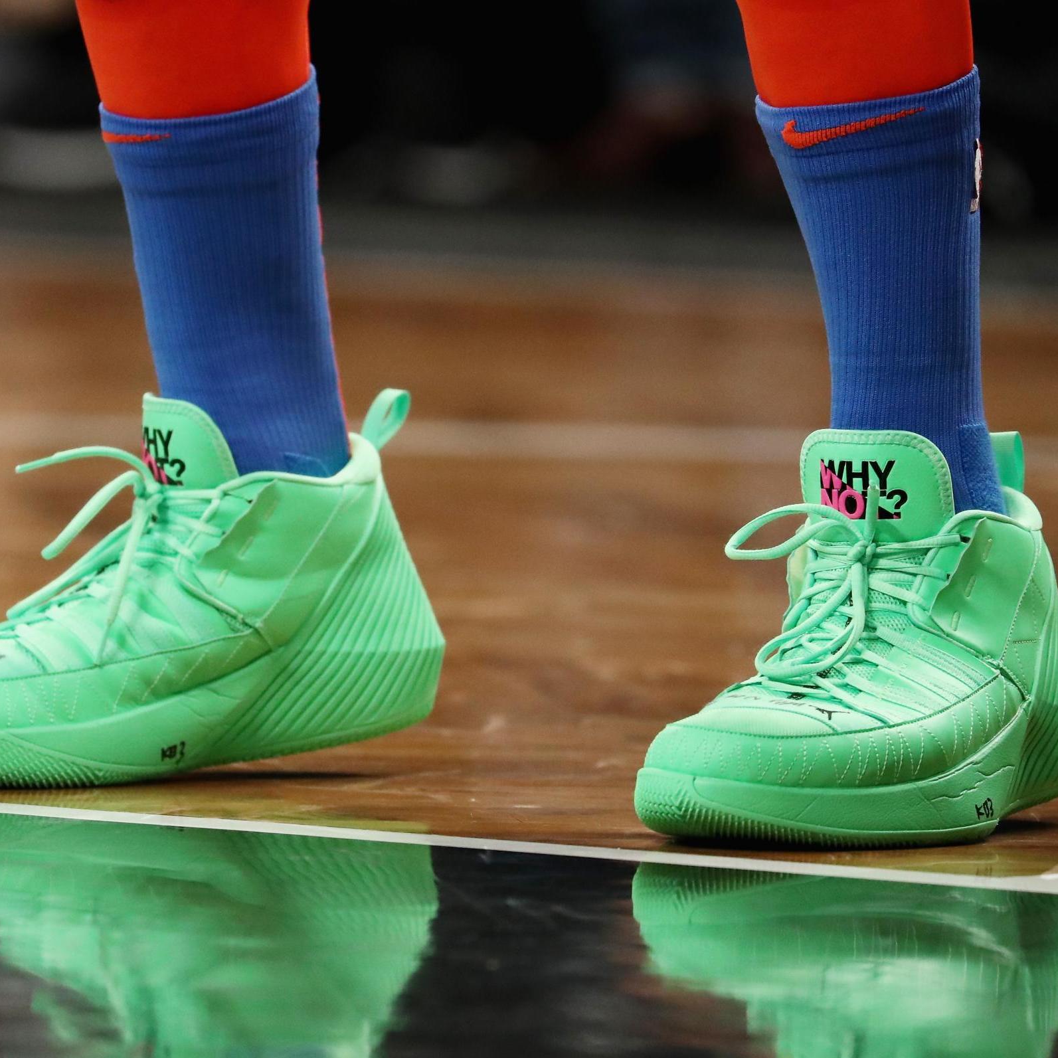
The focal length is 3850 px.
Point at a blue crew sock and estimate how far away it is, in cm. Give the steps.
Pixel: (898, 263)
Edges: (864, 105), (961, 509)
Apparent size = √((961 - 864)² + (509 - 105)²) = 415 px
True size ≈ 20.2 cm
Distance = focal length × true size / apparent size = 3850 × 20.2 / 415 = 187.4 cm
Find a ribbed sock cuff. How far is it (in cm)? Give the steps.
Pixel: (877, 126)
Edges: (766, 137), (979, 115)
Apparent size = √((979 - 766)² + (137 - 115)²) = 214 px
True size ≈ 10.4 cm
Distance = focal length × true size / apparent size = 3850 × 10.4 / 214 = 187.1 cm
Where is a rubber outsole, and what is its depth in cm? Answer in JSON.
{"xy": [214, 716], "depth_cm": 199.3}
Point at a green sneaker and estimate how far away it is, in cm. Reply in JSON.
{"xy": [174, 631], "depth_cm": 198.7}
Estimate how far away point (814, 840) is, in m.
1.825
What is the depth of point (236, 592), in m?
2.000
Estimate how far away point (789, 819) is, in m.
1.816
